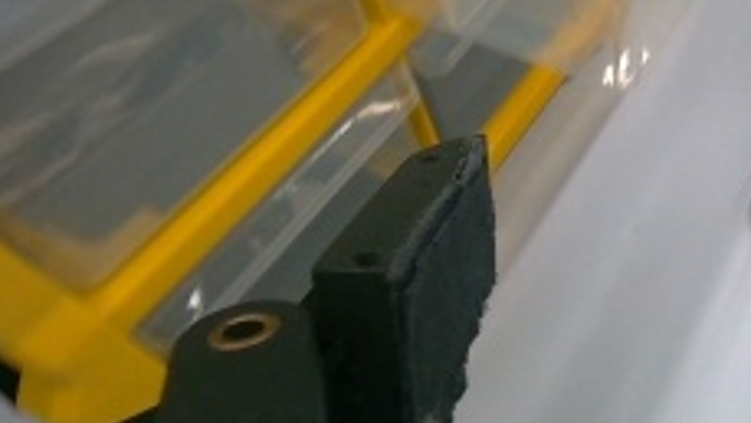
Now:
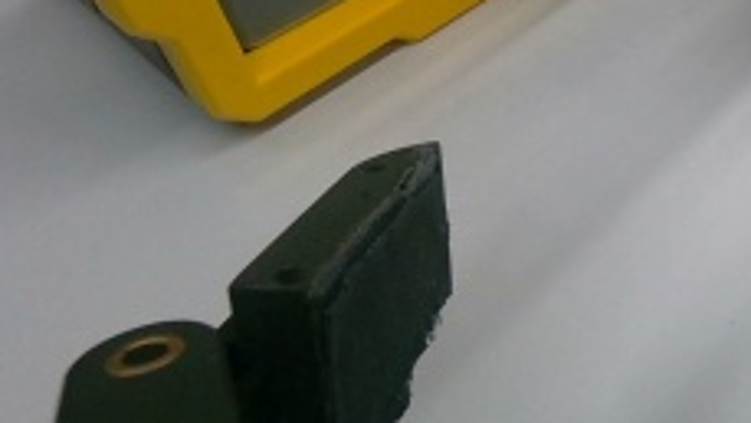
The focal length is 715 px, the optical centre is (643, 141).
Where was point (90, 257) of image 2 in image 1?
out of view
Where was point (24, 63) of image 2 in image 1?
out of view
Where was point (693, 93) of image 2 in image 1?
[658, 325]
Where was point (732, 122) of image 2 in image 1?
[699, 351]
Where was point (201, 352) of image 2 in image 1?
on the gripper
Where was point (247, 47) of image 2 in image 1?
hidden
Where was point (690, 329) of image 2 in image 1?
out of view
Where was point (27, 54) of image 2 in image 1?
out of view
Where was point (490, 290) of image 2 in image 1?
out of view
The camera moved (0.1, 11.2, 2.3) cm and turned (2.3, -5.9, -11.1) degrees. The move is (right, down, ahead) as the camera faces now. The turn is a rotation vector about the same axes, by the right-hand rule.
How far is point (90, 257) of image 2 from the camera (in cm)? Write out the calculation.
In image 1: out of view, so can't triangulate
Estimated depth ≈ 21.9 cm
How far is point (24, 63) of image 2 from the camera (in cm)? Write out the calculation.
In image 1: out of view, so can't triangulate
Estimated depth ≈ 27.0 cm
